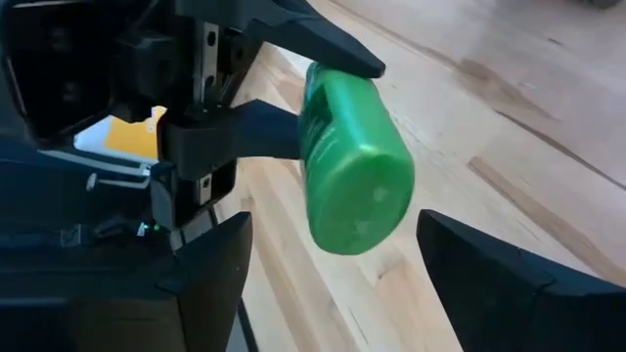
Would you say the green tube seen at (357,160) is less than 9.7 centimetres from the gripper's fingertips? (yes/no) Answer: Yes.
